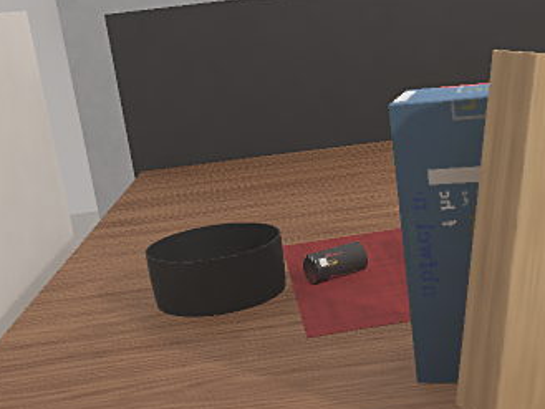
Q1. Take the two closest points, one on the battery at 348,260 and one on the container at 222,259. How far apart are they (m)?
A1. 0.015

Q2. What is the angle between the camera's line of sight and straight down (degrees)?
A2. 77

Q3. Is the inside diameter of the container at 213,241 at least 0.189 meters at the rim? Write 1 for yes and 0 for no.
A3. 0

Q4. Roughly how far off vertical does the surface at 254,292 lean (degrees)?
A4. 4

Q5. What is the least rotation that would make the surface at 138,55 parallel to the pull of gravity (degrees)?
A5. 0

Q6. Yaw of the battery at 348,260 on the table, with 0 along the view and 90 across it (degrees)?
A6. 64

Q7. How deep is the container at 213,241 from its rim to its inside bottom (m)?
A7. 0.044

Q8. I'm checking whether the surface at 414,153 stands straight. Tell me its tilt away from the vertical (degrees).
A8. 0

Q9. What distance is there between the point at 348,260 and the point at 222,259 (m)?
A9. 0.114

